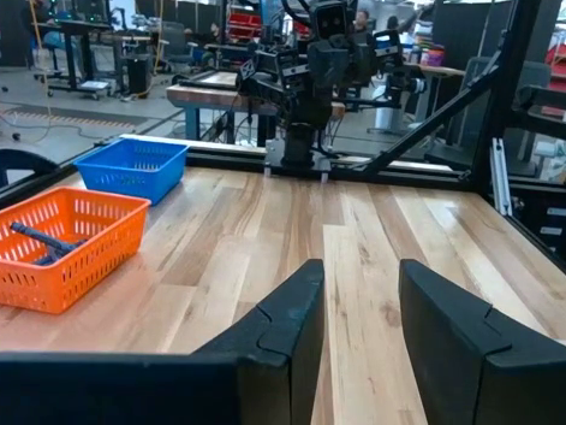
Operator: left or right of the jaws: the orange basket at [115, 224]
Options: right | left
Robot: left
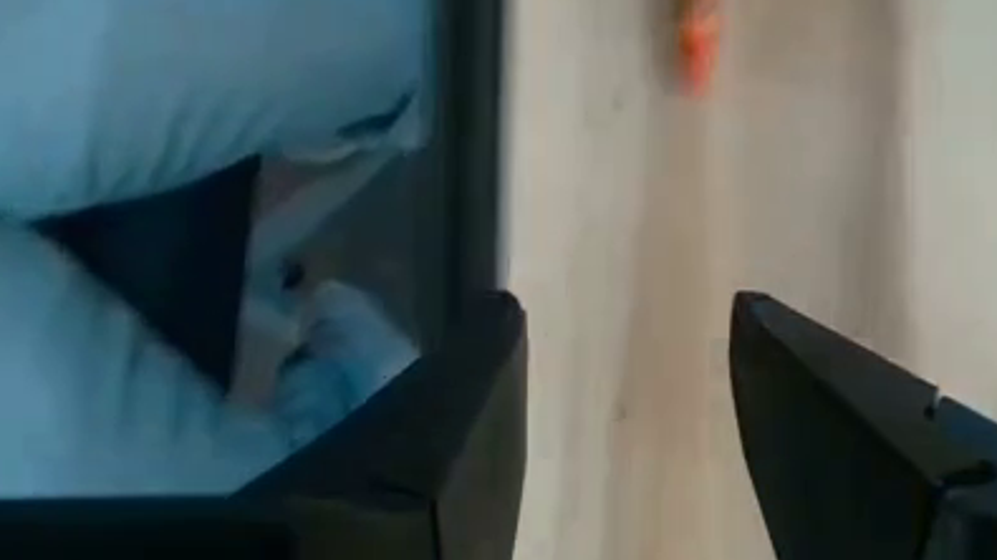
Operator: left or right of the jaws: the orange crayon at [707, 1]
Options: right | left
Robot: right
